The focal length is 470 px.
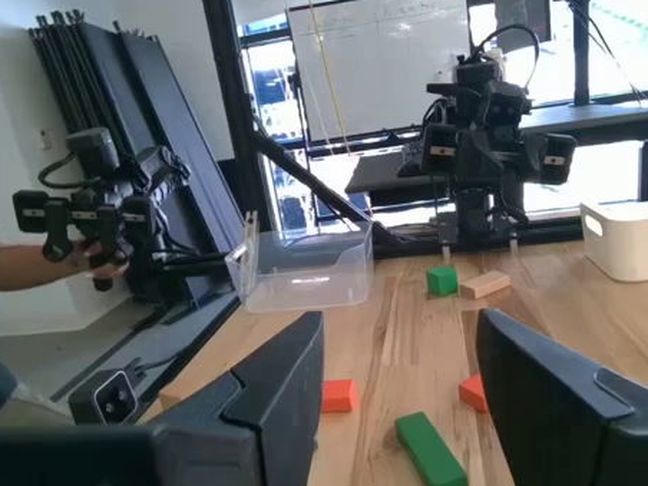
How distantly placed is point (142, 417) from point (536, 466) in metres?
0.458

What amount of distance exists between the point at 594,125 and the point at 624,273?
0.677 meters

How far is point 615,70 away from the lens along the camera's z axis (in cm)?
320.0

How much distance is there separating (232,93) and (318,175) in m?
0.186

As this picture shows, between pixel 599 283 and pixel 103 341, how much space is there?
2.842m

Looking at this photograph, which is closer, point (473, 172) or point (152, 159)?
point (473, 172)

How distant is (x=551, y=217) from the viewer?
78.8 cm

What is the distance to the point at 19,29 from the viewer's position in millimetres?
2537

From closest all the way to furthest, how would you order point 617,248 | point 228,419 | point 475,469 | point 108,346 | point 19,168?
point 228,419 < point 475,469 < point 617,248 < point 19,168 < point 108,346

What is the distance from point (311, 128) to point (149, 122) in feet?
3.524

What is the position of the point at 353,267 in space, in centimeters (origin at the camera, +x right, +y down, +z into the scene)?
(4.0, 3.2, 61.9)

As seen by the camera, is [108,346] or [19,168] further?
[108,346]

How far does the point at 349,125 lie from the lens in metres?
3.303

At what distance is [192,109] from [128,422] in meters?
3.115

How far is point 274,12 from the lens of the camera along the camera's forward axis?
124.62 inches

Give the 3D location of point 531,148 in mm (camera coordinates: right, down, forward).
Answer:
(254, -116, 553)

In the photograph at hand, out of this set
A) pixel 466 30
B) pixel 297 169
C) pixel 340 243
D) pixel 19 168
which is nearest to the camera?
pixel 340 243

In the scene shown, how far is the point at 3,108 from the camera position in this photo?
7.935 ft

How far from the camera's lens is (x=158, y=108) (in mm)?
2925

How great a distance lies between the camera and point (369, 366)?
477mm

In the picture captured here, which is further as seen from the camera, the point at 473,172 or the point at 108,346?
the point at 108,346

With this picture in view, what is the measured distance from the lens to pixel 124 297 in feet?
10.997

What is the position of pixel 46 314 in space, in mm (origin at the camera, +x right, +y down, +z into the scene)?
(-1643, 428, 2907)
